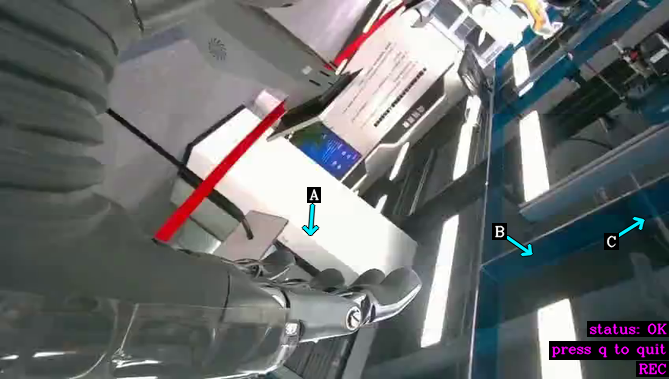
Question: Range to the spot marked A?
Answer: Approximately 3.44 metres.

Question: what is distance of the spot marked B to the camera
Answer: The depth is 2.20 metres.

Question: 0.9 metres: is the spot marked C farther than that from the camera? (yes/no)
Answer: Yes.

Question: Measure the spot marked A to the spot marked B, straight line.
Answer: Roughly 1.96 metres.

